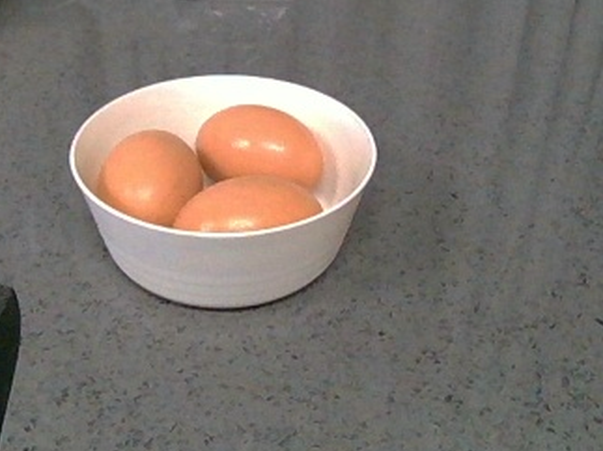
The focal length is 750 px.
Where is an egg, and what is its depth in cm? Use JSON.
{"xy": [258, 144], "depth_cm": 30.8}
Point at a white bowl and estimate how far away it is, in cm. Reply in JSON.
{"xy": [219, 258], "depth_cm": 25.0}
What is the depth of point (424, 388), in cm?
24.7
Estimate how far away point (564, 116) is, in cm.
41.3
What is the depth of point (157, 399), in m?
0.243
